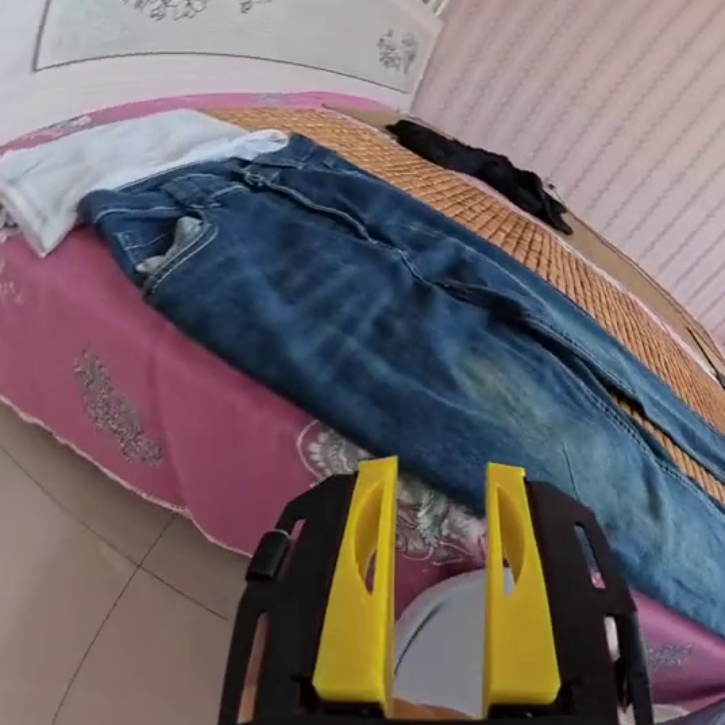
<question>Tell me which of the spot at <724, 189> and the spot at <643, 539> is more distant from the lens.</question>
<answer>spot at <724, 189></answer>
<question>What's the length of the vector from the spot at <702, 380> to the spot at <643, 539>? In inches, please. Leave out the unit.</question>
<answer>41.4</answer>
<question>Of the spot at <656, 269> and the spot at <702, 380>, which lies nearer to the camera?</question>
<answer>spot at <702, 380></answer>
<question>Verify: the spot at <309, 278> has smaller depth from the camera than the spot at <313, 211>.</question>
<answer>yes</answer>
